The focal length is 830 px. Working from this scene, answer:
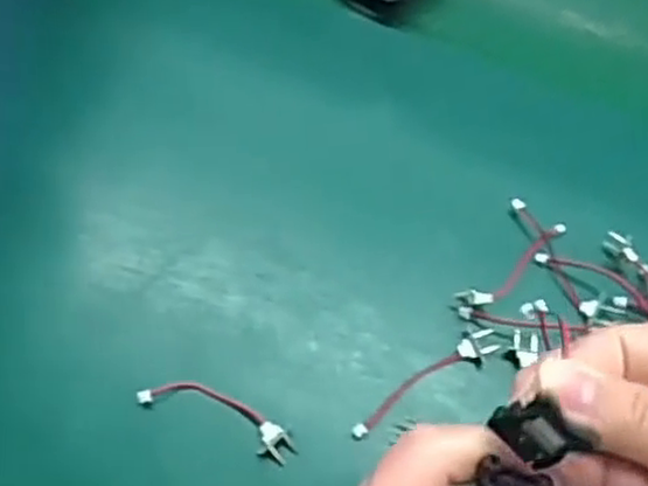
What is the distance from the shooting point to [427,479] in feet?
0.76

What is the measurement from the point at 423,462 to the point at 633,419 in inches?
2.24

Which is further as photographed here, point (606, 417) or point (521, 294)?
point (521, 294)

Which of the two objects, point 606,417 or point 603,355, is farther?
point 603,355

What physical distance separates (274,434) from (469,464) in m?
0.10

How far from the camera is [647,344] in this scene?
0.813 feet

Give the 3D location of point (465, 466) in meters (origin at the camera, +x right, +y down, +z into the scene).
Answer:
(0.039, 0.062, 0.232)

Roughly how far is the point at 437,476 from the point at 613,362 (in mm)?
64

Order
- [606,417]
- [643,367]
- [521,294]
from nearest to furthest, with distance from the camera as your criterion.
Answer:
[606,417] → [643,367] → [521,294]

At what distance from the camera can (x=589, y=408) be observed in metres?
0.22

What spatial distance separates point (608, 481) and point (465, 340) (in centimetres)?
7.8

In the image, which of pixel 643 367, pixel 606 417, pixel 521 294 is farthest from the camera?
pixel 521 294

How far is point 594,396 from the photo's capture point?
8.90 inches

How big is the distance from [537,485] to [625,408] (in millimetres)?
33

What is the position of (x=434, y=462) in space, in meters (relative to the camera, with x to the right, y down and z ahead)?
(0.031, 0.061, 0.231)

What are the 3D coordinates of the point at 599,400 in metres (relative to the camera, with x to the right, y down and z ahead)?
(0.074, 0.042, 0.225)

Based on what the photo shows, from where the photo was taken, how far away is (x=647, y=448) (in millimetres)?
217

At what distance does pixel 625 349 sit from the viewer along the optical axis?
0.817 feet

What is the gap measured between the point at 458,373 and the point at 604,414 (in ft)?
0.37

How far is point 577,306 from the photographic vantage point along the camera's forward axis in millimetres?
343

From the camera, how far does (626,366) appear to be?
24.8cm

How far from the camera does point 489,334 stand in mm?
333

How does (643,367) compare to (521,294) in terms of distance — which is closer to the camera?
(643,367)
